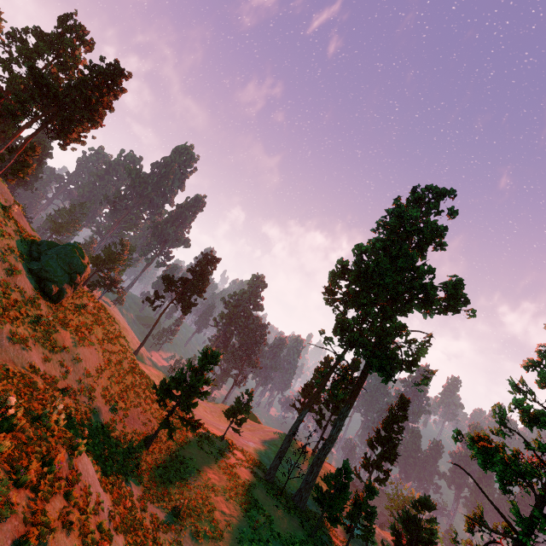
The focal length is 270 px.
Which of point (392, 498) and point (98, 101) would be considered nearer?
point (98, 101)

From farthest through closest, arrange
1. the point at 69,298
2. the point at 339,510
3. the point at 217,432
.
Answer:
1. the point at 217,432
2. the point at 339,510
3. the point at 69,298

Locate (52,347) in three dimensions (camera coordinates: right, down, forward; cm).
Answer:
(-1284, 435, 1589)

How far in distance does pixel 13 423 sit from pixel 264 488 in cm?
2356

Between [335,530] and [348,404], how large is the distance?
12.7 m

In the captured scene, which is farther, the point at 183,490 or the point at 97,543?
the point at 183,490

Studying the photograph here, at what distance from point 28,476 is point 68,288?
1588 centimetres

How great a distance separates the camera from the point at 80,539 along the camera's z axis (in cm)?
743

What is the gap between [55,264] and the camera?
60.4 feet

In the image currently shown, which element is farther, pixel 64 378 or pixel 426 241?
pixel 426 241

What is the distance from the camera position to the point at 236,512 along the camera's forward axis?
781 inches

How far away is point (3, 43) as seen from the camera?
44906 mm

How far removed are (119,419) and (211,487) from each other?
8.70 m

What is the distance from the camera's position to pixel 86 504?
29.0 ft

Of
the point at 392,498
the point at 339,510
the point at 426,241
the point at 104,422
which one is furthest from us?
the point at 392,498

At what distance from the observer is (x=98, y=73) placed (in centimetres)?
3788

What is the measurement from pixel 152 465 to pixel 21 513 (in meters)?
16.6

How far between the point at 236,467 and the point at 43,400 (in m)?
19.2

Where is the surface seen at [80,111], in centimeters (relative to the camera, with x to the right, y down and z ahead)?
(-2601, -2186, 3691)

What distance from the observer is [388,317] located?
32.2 m

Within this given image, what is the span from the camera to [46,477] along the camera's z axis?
7.59 m

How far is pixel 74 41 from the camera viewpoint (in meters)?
47.2

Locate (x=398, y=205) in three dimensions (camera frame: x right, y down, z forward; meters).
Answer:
(15.92, -8.58, 34.53)
